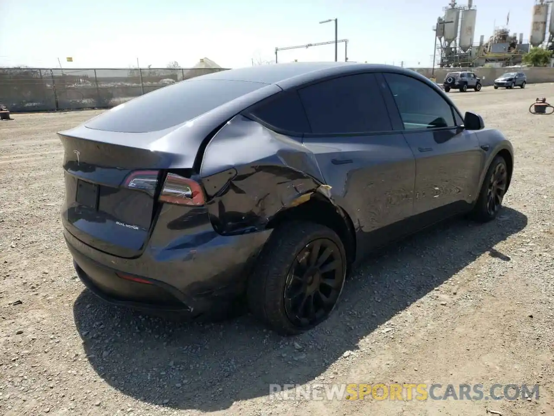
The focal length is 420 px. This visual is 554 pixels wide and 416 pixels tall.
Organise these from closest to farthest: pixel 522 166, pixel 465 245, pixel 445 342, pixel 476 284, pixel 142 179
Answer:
pixel 142 179 < pixel 445 342 < pixel 476 284 < pixel 465 245 < pixel 522 166

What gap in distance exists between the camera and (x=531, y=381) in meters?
2.41

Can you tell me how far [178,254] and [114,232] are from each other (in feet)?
1.49

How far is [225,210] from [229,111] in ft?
2.14

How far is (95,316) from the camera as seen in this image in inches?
120

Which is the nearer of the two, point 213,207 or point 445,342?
point 213,207

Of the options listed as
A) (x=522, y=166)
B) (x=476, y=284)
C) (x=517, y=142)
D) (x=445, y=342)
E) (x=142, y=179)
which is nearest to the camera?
(x=142, y=179)

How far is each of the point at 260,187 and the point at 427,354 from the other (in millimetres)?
1496

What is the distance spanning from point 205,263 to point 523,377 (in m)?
1.96

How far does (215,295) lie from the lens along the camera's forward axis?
244 cm

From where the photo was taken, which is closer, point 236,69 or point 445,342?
point 445,342

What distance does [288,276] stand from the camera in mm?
2631

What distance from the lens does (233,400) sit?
2293mm

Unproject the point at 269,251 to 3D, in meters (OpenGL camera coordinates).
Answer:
(-0.04, -0.27, -2.55)

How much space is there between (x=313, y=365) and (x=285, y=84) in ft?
6.05

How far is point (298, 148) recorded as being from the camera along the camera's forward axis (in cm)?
267

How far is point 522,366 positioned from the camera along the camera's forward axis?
2523 millimetres

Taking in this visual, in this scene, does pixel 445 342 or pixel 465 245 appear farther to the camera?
pixel 465 245

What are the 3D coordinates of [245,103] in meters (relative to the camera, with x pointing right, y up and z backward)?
(-0.20, 0.66, -2.66)

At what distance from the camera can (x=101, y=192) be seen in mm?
2508

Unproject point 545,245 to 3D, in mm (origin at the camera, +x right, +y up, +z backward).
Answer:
(2681, -373, -4168)

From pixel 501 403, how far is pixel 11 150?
11.0m

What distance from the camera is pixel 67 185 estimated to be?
285cm
